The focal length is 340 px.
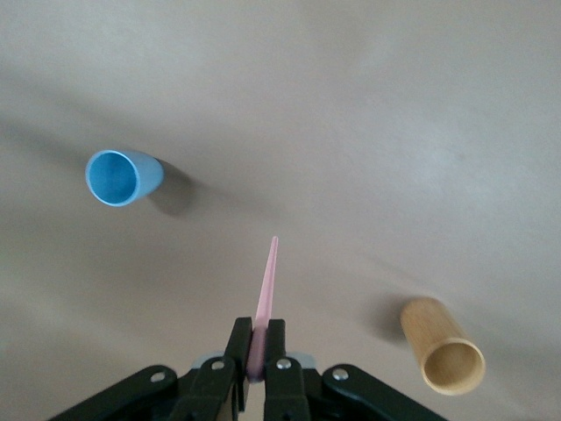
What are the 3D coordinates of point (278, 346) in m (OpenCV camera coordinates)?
(-0.002, 0.052, 0.132)

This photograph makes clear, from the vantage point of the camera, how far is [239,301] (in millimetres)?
600

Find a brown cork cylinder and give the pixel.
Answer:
[443, 347]

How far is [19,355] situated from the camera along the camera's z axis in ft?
2.256

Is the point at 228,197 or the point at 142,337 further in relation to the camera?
the point at 142,337

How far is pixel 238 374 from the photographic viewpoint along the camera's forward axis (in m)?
0.125

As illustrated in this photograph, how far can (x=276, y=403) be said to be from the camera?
8.9 cm

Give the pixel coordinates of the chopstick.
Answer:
[266, 285]

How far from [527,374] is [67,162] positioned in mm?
863

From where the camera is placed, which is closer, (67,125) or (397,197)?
(397,197)

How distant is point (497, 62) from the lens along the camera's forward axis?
0.472 metres

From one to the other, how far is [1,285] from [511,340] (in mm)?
935

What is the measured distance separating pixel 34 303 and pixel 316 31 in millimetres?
712

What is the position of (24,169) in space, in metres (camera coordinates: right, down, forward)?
(-0.459, -0.075, 0.597)

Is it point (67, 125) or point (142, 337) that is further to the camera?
point (142, 337)

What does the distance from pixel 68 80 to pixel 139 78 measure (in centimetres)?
12.5

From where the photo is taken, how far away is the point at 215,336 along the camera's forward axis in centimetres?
62.1

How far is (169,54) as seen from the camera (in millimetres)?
525

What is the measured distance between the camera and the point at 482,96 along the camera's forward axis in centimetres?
48.4
